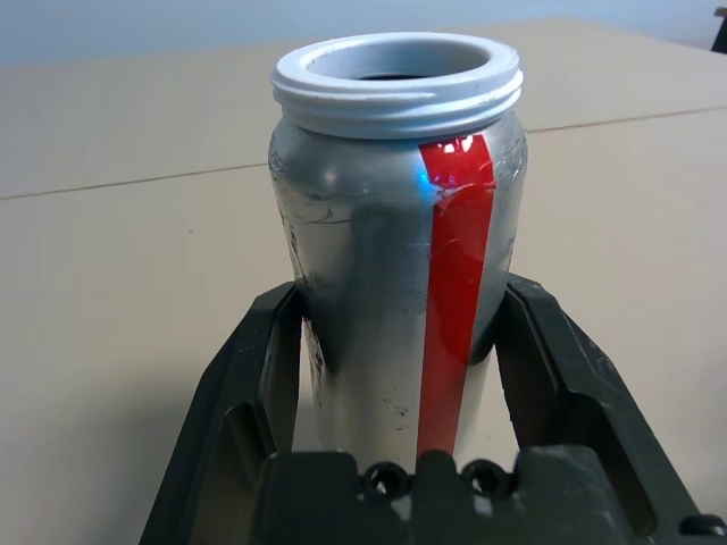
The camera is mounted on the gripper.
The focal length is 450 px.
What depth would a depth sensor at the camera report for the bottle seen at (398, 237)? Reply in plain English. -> That's 8.0 centimetres.
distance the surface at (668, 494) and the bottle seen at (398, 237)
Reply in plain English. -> Approximately 5.4 centimetres.
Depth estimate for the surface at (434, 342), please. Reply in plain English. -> Somewhere near 9.6 centimetres.
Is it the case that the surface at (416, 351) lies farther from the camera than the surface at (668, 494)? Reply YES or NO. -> YES
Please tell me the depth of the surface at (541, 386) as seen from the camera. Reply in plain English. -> I'd estimate 8.5 centimetres.
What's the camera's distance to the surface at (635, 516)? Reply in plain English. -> 6.2 centimetres from the camera.
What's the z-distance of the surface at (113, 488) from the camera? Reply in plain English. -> About 15.6 centimetres.
